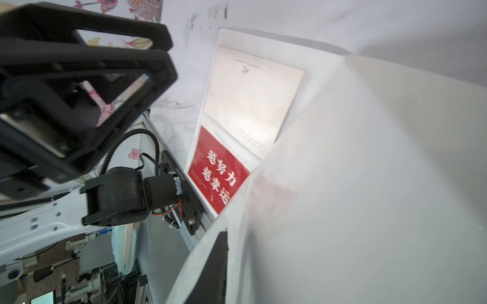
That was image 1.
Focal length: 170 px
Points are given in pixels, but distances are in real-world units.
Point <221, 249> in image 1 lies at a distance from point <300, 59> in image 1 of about six inches.
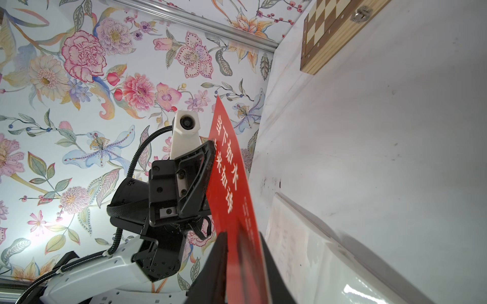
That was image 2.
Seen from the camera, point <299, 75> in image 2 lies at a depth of sixteen inches.
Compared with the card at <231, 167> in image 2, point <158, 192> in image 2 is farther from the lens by three inches.
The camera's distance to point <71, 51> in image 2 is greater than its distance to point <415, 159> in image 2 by eighteen inches.
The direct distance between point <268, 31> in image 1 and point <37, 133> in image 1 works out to eight inches.
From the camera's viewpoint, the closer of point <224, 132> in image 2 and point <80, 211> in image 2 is point <224, 132> in image 2.
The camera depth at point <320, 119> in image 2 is eleven inches.
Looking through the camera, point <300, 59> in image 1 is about six inches away.
